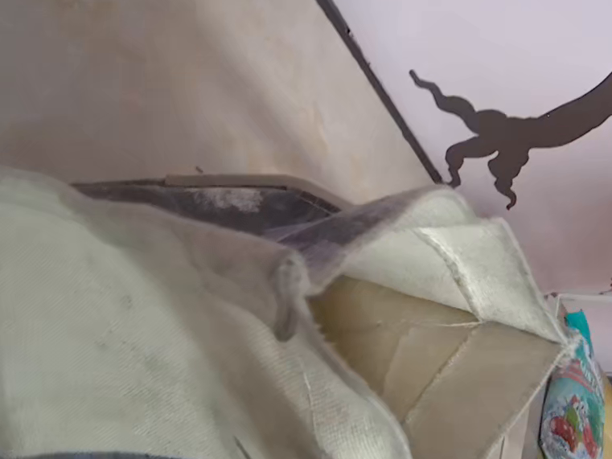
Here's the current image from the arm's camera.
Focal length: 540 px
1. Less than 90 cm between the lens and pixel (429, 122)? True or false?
True
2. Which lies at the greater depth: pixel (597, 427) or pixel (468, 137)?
Pixel (468, 137)
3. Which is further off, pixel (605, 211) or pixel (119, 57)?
Pixel (605, 211)
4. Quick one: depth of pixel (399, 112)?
67.0 cm
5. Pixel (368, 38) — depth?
60.6 cm
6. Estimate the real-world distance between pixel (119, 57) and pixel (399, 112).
37.4 cm
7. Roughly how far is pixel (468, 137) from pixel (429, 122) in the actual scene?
5.3 cm
